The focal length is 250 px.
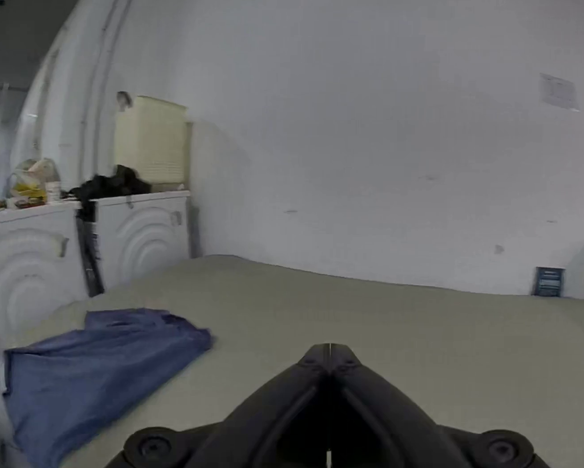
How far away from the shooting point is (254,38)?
1.18m

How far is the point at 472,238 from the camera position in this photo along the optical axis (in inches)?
35.17

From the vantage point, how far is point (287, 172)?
1.22 meters

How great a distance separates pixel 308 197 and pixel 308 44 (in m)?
0.81

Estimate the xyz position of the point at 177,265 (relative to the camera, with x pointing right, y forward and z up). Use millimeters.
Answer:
(-580, 1201, -155)

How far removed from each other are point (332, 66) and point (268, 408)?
131.0 centimetres

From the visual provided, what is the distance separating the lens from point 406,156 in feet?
3.18

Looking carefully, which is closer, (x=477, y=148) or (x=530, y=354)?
(x=530, y=354)

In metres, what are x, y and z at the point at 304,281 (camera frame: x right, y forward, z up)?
(0.053, 1.066, -0.201)

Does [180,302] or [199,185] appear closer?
[180,302]

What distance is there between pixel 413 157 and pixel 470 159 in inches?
10.07

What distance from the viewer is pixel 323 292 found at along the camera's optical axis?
0.94 meters

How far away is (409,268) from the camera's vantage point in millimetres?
1033

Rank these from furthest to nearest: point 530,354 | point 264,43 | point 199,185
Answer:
1. point 199,185
2. point 264,43
3. point 530,354

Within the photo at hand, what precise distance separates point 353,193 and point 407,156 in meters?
0.29

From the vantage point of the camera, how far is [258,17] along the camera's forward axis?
1154 millimetres

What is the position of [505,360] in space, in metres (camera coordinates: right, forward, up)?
(0.511, 0.413, -0.320)

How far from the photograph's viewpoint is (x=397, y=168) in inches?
39.18

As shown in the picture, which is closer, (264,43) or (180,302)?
(180,302)

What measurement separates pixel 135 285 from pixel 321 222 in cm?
86.7

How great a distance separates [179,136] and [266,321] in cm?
118.0

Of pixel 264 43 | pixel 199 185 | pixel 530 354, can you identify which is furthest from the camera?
pixel 199 185

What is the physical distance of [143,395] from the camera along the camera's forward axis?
0.38 m
